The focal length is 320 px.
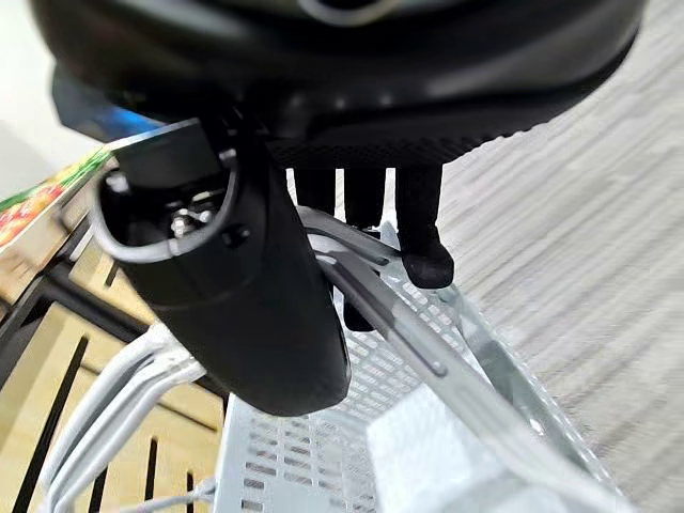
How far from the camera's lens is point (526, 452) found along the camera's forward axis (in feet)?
0.277

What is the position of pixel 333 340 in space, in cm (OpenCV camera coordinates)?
(-0.2, 2.1, 8.9)

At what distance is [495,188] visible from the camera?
964mm

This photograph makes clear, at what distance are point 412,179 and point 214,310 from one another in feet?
0.229

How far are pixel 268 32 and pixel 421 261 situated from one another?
0.246 feet

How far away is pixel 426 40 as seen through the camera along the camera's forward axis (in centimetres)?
4.8

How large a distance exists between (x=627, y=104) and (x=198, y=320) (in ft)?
4.047

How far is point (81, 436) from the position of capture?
117 mm

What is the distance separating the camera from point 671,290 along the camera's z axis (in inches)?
21.76

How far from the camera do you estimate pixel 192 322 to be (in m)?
0.064

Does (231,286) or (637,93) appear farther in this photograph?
(637,93)

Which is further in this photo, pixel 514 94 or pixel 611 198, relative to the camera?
pixel 611 198

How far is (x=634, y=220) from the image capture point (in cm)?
67.0

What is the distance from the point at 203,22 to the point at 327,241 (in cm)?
6.2

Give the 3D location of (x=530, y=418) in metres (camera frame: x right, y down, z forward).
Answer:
(0.088, 0.071, 0.150)

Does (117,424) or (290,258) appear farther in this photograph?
(117,424)

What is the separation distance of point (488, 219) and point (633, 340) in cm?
44.8

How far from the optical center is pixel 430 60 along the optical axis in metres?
0.051

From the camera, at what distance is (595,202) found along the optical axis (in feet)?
2.449

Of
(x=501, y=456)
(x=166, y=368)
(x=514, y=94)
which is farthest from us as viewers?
(x=166, y=368)

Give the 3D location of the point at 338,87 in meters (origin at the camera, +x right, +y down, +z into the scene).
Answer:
(0.000, -0.030, 0.054)

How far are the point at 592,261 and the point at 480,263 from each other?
0.745ft

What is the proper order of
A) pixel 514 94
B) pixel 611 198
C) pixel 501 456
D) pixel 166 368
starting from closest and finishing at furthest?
1. pixel 514 94
2. pixel 501 456
3. pixel 166 368
4. pixel 611 198
